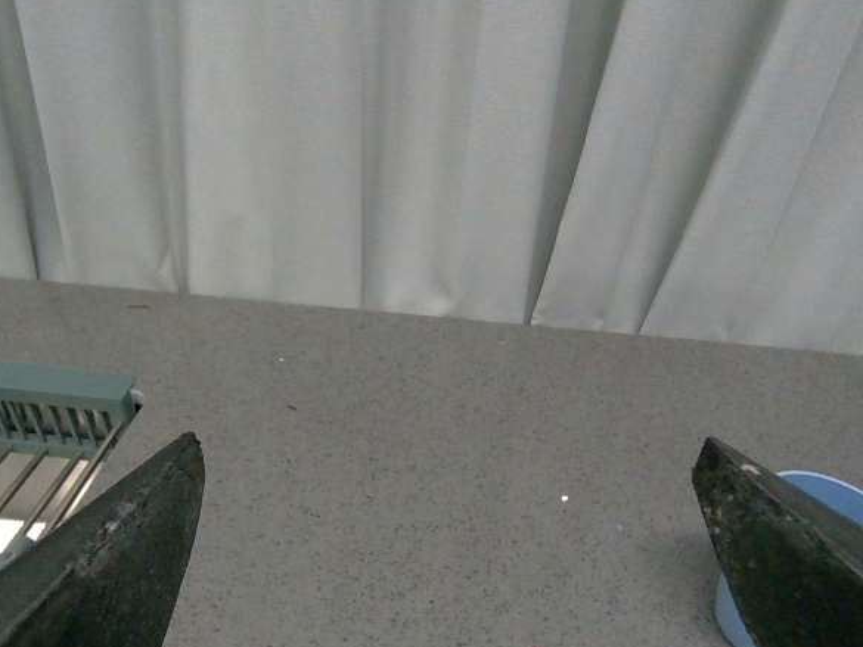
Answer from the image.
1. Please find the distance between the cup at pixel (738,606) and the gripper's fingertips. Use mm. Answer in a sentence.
Distance from the claw tips to the cup at pixel (738,606) is estimated at 49 mm.
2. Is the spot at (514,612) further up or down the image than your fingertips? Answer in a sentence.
The spot at (514,612) is further down in the image.
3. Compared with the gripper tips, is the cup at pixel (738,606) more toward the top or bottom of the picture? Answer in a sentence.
The cup at pixel (738,606) is closer to the bottom edge than the gripper tips.
